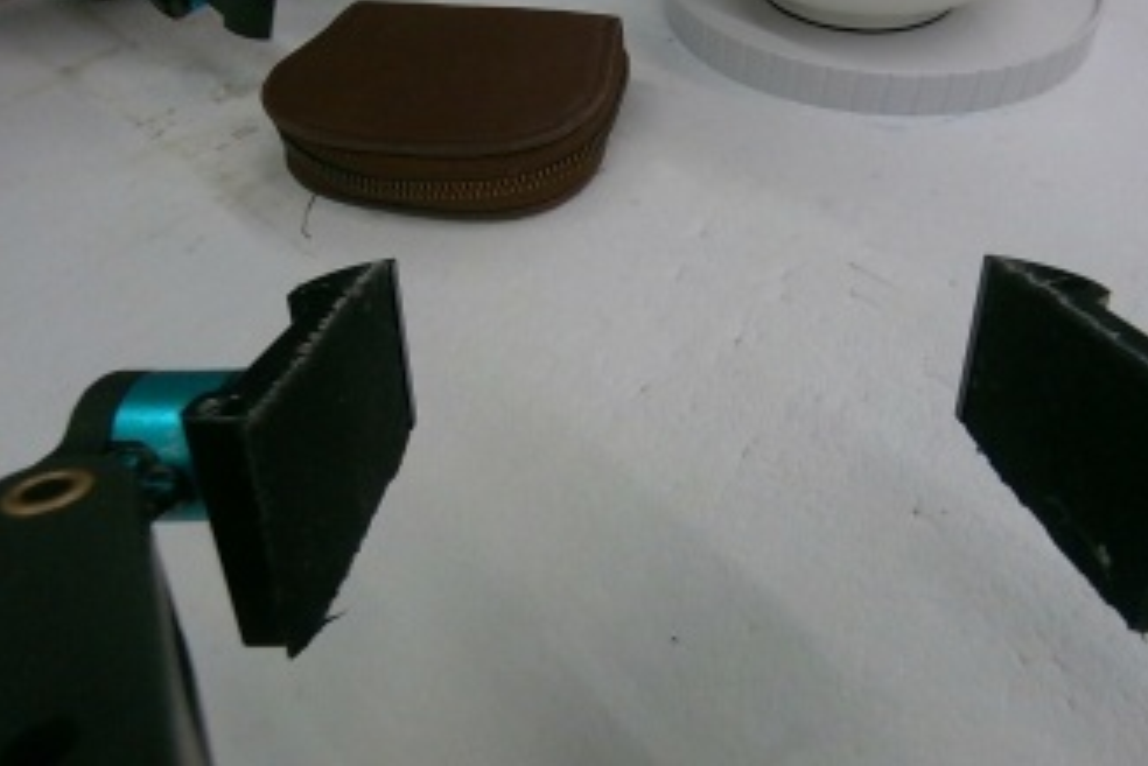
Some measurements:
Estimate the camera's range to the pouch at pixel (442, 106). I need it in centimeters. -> About 21.7 cm
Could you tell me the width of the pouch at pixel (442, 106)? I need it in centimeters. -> About 10.3 cm
